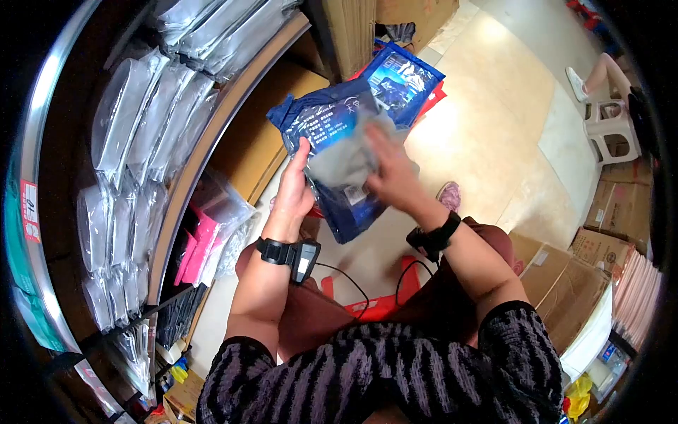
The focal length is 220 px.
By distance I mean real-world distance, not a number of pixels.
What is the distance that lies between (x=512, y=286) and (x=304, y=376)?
320mm

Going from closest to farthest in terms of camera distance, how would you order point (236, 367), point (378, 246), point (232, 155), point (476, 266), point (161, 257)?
point (236, 367)
point (476, 266)
point (161, 257)
point (232, 155)
point (378, 246)

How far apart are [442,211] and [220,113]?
430mm

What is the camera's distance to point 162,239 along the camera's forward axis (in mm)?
400

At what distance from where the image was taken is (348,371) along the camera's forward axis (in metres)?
0.205

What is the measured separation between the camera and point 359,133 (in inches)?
12.61

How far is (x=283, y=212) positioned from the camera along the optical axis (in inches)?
12.93

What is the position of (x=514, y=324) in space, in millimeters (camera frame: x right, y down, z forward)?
(219, 131, 174)

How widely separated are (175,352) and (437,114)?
1919 millimetres

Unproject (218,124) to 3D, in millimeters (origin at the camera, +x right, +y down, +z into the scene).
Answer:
(-226, -178, 345)

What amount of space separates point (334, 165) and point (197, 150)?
0.277 meters

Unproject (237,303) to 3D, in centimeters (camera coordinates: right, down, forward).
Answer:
(-16.5, 14.3, 31.5)

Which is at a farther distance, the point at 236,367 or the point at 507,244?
the point at 507,244

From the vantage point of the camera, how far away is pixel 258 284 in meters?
0.317

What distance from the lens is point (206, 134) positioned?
1.119 feet

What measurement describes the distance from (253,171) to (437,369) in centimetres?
79.4

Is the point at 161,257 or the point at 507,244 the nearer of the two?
the point at 507,244

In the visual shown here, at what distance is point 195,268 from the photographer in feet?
2.076

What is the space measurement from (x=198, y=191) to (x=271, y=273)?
60.9cm

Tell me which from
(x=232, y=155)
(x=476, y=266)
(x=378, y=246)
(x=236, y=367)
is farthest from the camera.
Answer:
(x=378, y=246)

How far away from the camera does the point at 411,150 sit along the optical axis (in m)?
0.839

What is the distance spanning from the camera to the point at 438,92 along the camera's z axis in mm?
588

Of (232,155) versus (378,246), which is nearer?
(232,155)
